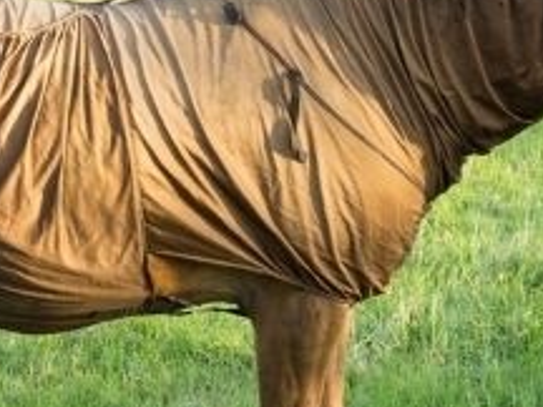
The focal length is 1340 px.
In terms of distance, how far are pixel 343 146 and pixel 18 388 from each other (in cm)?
220

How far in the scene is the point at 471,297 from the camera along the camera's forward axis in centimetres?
633

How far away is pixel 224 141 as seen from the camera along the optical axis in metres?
3.32

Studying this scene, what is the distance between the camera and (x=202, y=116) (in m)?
3.32

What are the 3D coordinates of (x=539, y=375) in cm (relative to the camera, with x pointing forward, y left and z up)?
(529, -101, -66)

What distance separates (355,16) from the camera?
3543mm

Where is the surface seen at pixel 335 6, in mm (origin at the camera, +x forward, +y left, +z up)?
(3553, -164, 514)

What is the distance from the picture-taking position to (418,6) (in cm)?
354

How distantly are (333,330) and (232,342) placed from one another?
7.43ft

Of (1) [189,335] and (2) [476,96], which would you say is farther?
(1) [189,335]

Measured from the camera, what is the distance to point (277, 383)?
3.56 metres

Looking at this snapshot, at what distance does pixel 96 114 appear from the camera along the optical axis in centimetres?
324

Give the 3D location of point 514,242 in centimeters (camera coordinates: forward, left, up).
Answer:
(730, -127, -21)

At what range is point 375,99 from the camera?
11.5 ft

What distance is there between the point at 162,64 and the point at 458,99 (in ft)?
2.60

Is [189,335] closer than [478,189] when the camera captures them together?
Yes

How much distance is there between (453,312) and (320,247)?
279 centimetres

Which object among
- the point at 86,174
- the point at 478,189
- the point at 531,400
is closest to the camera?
the point at 86,174

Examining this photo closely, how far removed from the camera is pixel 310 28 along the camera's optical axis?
3.50 m

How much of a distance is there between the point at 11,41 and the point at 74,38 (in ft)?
0.52

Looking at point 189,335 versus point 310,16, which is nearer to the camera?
point 310,16

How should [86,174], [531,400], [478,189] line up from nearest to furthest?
1. [86,174]
2. [531,400]
3. [478,189]

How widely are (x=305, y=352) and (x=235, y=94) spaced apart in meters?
0.70
